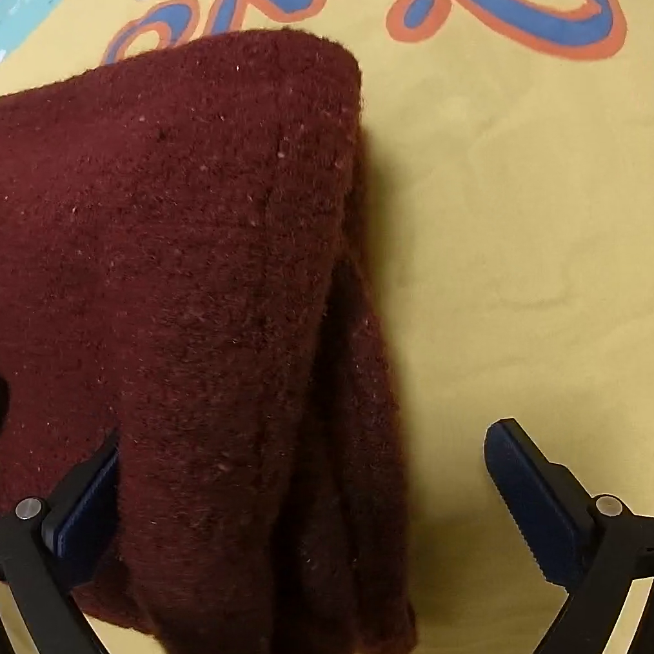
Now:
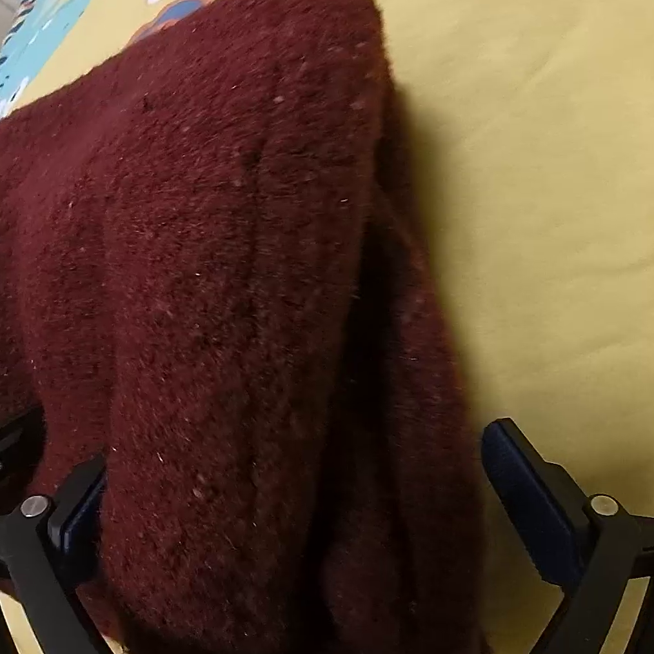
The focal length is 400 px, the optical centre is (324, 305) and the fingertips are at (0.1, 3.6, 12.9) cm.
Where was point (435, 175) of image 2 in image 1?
[383, 212]
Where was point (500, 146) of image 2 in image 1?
[443, 193]
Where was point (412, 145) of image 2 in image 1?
[367, 185]
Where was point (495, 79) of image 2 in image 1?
[448, 133]
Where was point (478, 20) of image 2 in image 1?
[443, 75]
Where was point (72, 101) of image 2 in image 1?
[62, 99]
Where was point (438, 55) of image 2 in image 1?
[401, 105]
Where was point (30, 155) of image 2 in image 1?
[10, 143]
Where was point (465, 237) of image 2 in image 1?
[403, 268]
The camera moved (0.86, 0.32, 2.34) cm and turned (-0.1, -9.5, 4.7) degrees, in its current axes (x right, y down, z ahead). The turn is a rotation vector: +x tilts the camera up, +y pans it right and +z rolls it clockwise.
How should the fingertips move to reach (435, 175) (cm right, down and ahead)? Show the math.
In image 1: (383, 212)
Lens distortion: too large to triangulate
Depth ≈ 11.8 cm
Right of the camera ≈ 3.5 cm
Down from the camera ≈ -4.1 cm
Offset = (right, down, depth) − fingertips = (3.5, -4.1, 11.8) − (0.1, 3.6, 12.9) = (3.4, -7.7, -1.1) cm
If I closed now, would that point be between the fingertips? no
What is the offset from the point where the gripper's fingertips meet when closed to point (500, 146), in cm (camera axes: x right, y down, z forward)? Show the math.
In image 1: (443, 193)
Lens distortion: too large to triangulate
Depth ≈ 11.1 cm
Right of the camera ≈ 5.6 cm
Down from the camera ≈ -5.1 cm
Offset = (right, down, depth) − fingertips = (5.6, -5.1, 11.1) − (0.1, 3.6, 12.9) = (5.5, -8.7, -1.8) cm
If I closed now, would that point be between the fingertips? no
